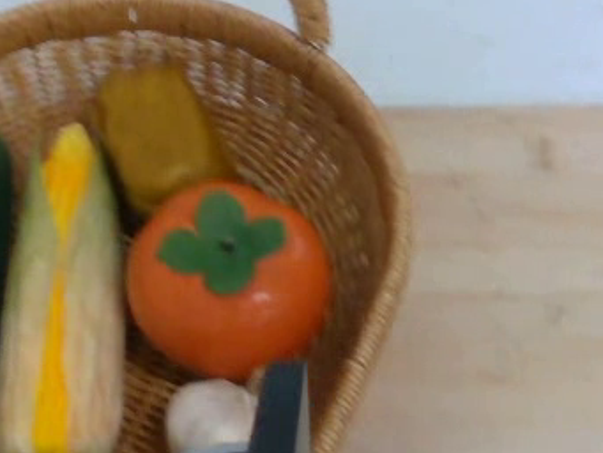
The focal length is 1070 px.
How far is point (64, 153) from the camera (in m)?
0.527
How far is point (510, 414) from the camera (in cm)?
50.0
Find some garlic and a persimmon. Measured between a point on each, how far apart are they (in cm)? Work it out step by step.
Garlic: at (209, 411), depth ≈ 44.7 cm
Persimmon: at (228, 275), depth ≈ 45.5 cm
Offset in the image plane ≈ 5.7 cm
Depth offset = 45.5 - 44.7 = 0.8 cm
Total distance = √(offset in the image plane² + depth offset²) = √(5.7² + 0.8²) = 5.8 cm
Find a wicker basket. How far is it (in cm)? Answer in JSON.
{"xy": [23, 71], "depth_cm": 55.4}
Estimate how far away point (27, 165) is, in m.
0.547
